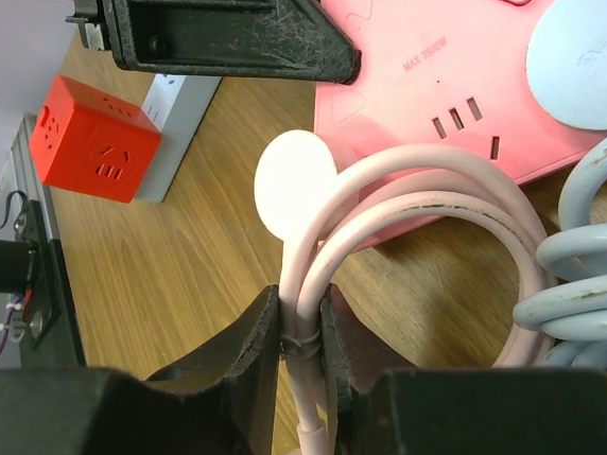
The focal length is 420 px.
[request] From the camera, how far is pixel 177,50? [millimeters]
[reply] 164 mm.
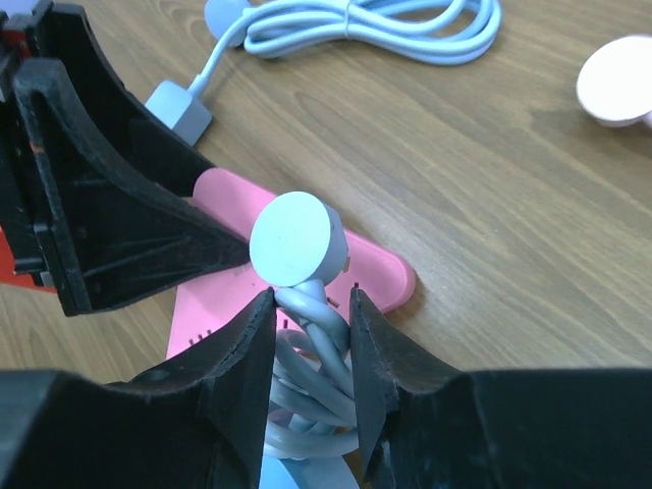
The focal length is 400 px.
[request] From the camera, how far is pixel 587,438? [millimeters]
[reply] 31 mm.
